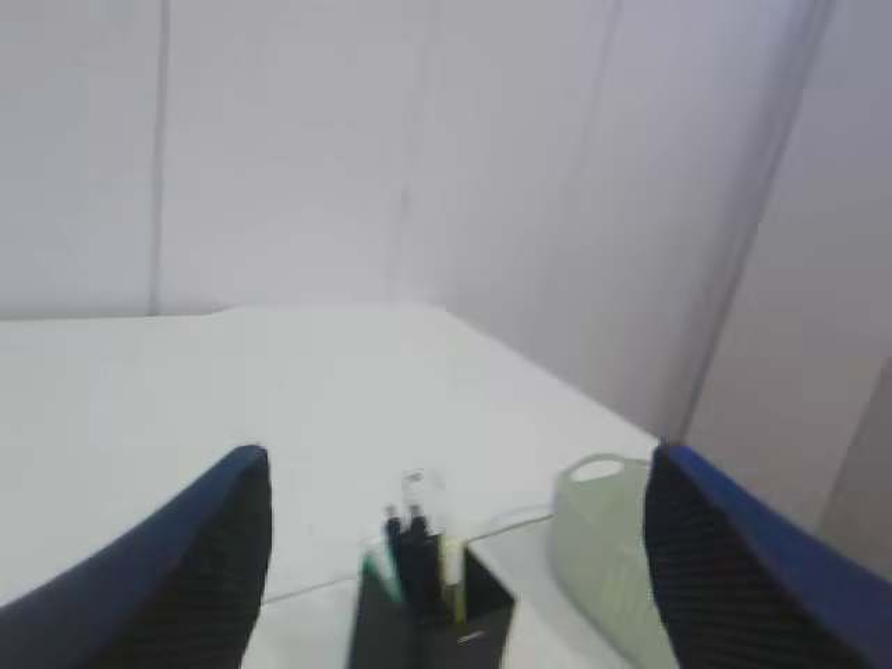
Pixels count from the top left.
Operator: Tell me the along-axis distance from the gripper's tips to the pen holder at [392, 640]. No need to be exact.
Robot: Still 21 centimeters.
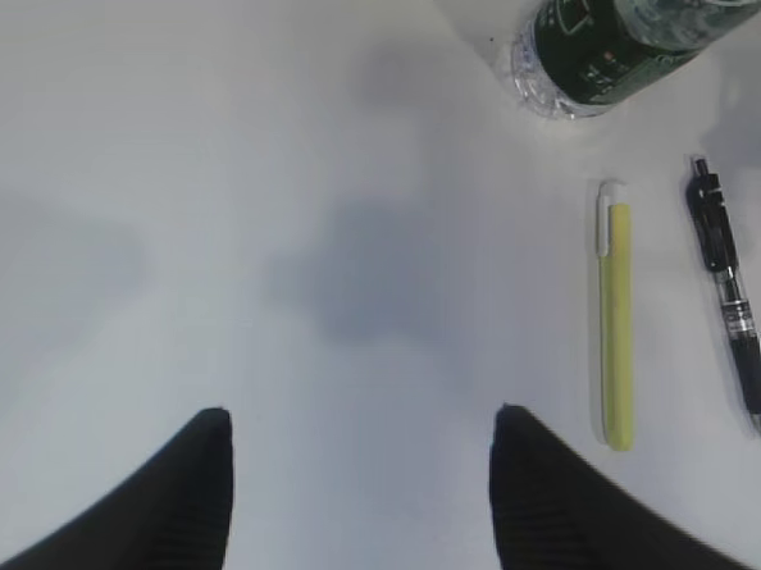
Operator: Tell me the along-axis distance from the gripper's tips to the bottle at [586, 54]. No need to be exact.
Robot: Still 18 centimeters.
